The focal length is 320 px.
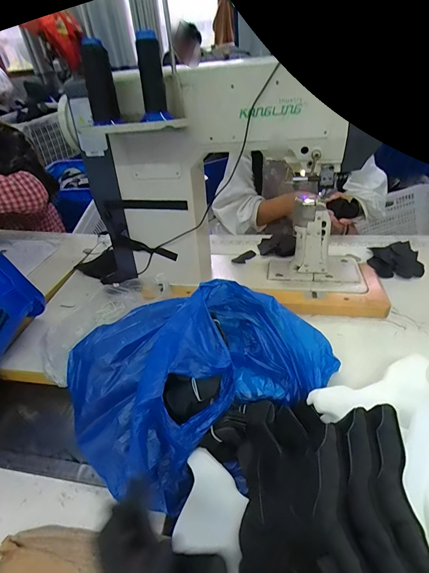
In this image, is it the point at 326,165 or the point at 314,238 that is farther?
the point at 314,238

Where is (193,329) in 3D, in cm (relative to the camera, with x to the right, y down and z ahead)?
(-3.1, 6.5, 48.8)

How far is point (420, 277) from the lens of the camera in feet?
2.398

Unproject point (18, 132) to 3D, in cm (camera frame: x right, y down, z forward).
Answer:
(-65.1, -51.1, 107.3)

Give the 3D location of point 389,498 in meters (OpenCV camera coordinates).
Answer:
(0.170, 0.206, 0.314)

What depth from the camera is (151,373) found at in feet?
1.620

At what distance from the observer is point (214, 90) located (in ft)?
1.792

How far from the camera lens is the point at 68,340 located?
62.6 cm

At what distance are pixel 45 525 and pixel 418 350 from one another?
664 millimetres

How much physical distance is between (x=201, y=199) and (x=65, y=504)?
607 millimetres

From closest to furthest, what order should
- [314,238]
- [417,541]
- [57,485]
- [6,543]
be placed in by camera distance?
[417,541] → [6,543] → [57,485] → [314,238]

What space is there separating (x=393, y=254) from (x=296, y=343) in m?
0.384

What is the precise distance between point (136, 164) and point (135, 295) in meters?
0.263

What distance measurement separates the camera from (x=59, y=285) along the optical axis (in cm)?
85.1

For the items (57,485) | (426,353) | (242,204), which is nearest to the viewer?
(57,485)

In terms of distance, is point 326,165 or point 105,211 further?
point 105,211

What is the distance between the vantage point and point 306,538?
31.5 cm

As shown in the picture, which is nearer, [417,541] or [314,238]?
[417,541]

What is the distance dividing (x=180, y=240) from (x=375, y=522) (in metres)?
0.560

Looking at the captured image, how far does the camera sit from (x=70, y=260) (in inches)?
36.81

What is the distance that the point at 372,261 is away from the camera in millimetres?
786

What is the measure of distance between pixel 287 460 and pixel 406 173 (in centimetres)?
229.6

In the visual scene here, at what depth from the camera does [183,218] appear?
676mm
